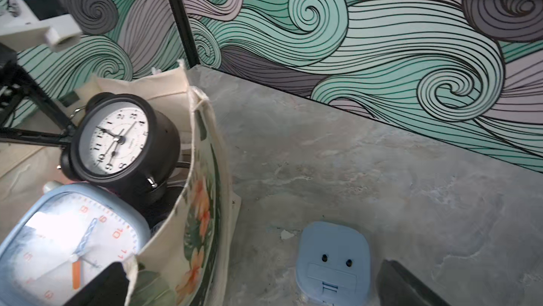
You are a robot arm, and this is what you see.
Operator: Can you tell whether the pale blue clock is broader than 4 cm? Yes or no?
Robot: Yes
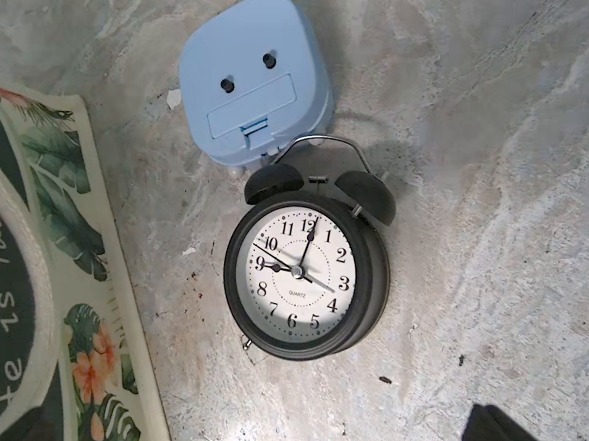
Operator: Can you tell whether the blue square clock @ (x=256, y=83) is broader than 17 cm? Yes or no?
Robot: No
